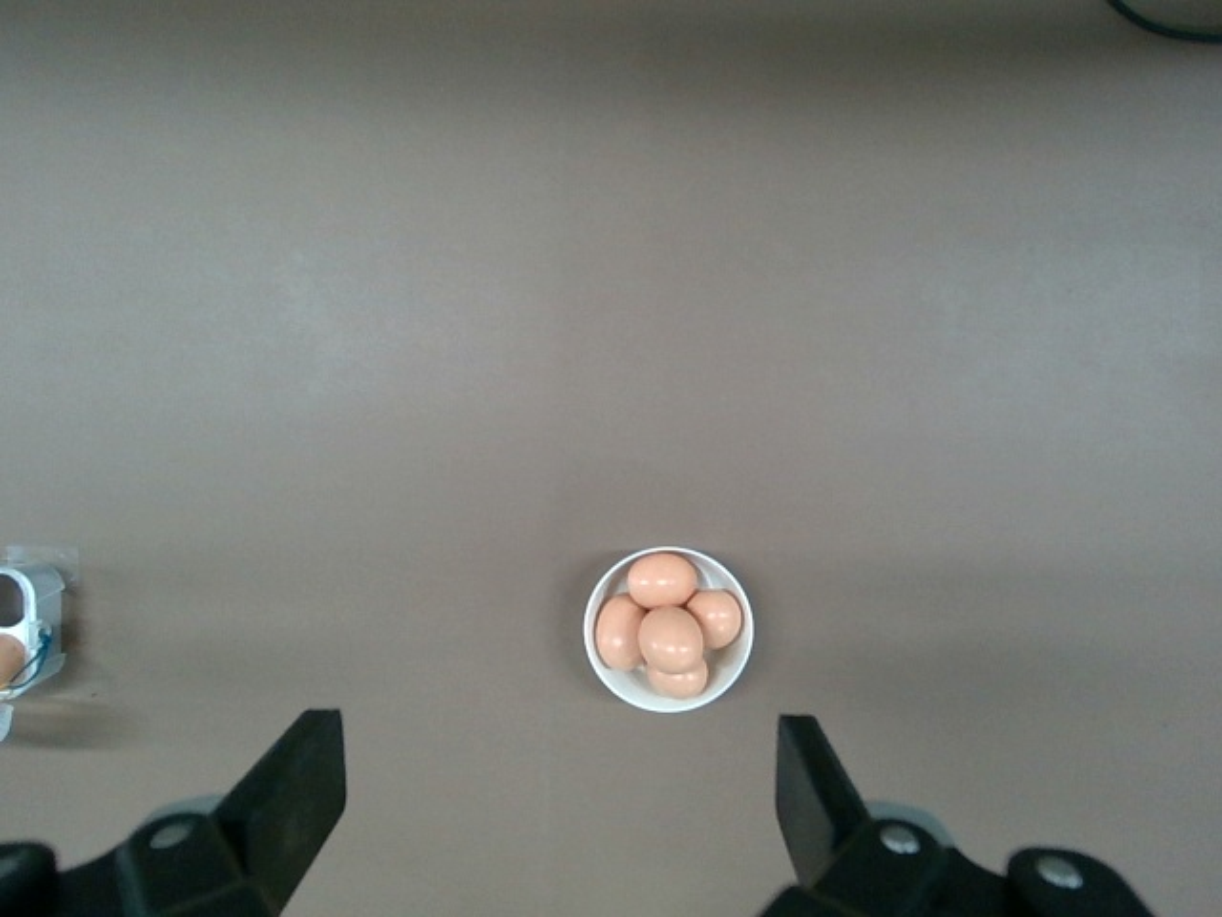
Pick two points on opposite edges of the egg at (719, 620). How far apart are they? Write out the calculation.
Real size ≈ 3.9 cm
Opposite edges: (705, 590), (730, 641)
Size in the image = sqrt((730 - 705)^2 + (641 - 590)^2) = 57 px
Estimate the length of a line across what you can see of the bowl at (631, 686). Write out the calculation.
Real size ≈ 12.1 cm
Opposite edges: (585, 629), (753, 629)
Size in the image = 753 - 585 = 168 px
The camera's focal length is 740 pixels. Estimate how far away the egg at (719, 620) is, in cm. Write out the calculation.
Depth = focal length * real size / size in the image = 740 * 3.9 / 57 = 50.6 cm
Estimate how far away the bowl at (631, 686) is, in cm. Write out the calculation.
Depth = focal length * real size / size in the image = 740 * 12.1 / 168 = 53.3 cm
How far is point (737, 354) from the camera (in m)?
0.547
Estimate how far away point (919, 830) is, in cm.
10.7
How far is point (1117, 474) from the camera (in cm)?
54.5
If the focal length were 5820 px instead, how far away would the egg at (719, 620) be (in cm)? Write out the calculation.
Depth = focal length * real size / size in the image = 5820 * 3.9 / 57 = 398.2 cm
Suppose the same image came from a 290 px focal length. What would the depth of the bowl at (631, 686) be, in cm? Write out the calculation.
Depth = focal length * real size / size in the image = 290 * 12.1 / 168 = 20.9 cm
